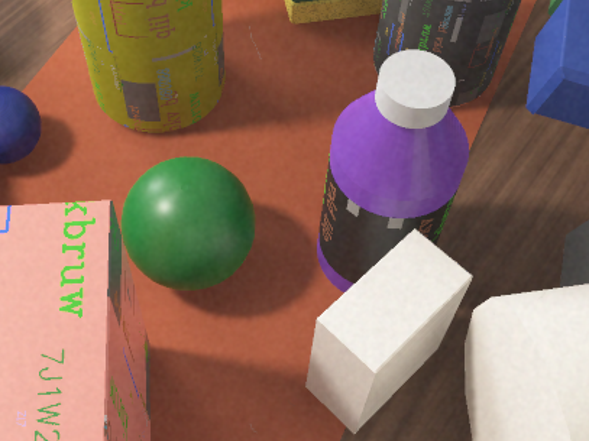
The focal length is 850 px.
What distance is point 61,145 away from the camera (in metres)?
0.483

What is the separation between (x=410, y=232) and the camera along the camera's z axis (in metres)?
0.380

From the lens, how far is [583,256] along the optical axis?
1.150ft

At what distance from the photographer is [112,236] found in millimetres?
299

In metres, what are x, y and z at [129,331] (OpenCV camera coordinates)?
(-0.066, 0.044, 0.338)

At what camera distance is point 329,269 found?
17.27 inches

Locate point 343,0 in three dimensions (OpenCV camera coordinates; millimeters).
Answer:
(31, -137, 526)

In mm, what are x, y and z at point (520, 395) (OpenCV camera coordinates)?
(84, 65, 320)

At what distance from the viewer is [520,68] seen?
0.529m

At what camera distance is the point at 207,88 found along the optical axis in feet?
1.554

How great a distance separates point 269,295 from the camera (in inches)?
17.36

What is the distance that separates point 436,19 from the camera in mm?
443
